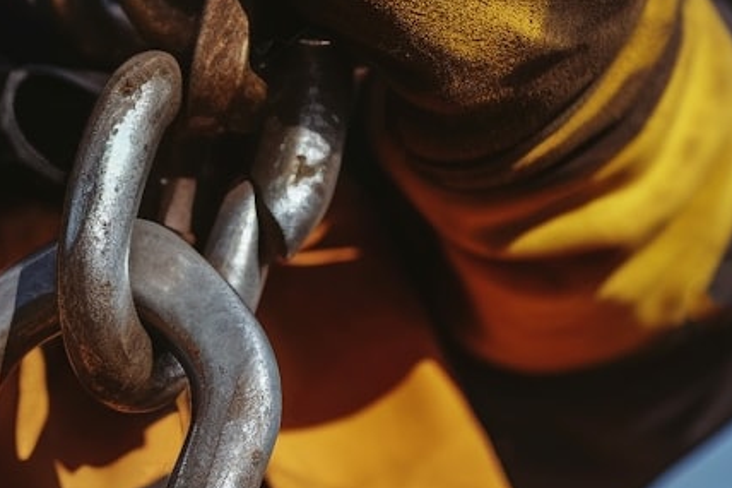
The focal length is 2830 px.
<question>What is the maximum extent of the shiny steel link at <110, 235>? I need it in inches.</question>
<answer>3.9</answer>
<question>What distance separates the shiny steel link at <110, 235> from the camera? I need it in inches.</question>
<answer>32.1</answer>
